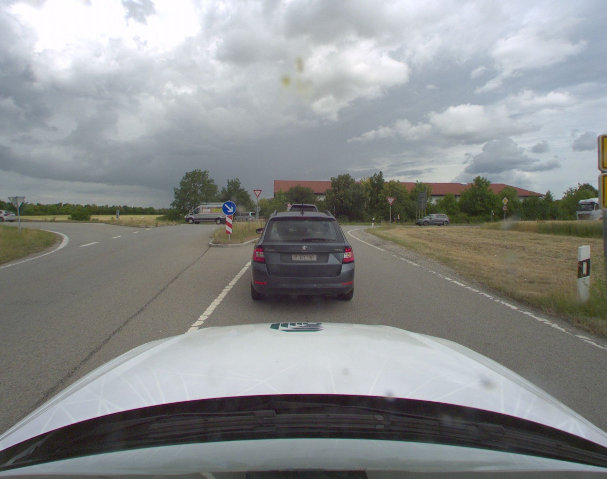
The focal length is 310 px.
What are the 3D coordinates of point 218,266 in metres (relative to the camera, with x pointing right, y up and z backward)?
(-2.23, -0.66, -8.18)

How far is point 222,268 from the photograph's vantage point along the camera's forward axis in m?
7.92

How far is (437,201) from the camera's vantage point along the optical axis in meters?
61.1

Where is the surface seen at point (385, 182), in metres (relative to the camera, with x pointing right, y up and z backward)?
(15.55, 10.83, -59.59)

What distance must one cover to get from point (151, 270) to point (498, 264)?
392 inches

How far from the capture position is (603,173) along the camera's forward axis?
5.38 meters

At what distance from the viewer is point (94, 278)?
270 inches

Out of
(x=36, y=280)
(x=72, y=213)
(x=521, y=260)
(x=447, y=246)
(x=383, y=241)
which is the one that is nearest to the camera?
(x=36, y=280)

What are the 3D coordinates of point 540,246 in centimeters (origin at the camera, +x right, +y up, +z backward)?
(1085, -25, -1500)

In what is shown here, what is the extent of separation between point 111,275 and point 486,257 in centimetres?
1184

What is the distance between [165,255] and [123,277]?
10.2ft

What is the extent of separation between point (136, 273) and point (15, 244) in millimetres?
11498

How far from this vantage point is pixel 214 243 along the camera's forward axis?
495 inches

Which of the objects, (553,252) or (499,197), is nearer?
(553,252)

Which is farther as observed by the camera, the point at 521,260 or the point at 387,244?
the point at 387,244

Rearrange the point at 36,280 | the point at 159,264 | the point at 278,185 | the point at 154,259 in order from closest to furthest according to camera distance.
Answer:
the point at 36,280 < the point at 159,264 < the point at 154,259 < the point at 278,185

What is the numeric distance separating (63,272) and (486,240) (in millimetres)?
19596

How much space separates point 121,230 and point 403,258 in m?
19.5

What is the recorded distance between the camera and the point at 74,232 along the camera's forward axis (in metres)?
20.1

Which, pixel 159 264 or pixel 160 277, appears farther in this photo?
pixel 159 264

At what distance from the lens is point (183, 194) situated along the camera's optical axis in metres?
47.9

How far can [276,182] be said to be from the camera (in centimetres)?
7704

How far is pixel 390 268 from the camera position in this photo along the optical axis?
8.30 metres
